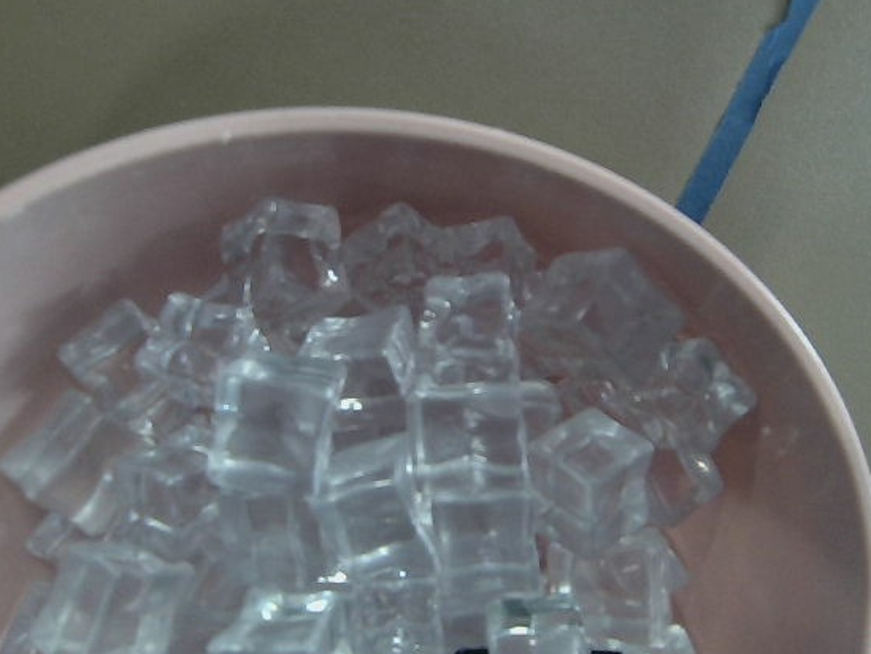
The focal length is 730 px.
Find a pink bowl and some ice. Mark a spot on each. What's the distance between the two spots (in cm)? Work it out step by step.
Pink bowl: at (119, 219), depth ≈ 13.1 cm
Ice: at (535, 634), depth ≈ 14.4 cm
Offset across the image ≈ 11.0 cm
Depth offset = 14.4 - 13.1 = 1.3 cm
Straight-line distance = sqrt(offset across the image^2 + depth offset^2) = sqrt(11.0^2 + 1.3^2) = 11.1 cm
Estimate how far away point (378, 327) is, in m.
0.162
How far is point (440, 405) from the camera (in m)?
0.156
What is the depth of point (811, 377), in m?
0.128
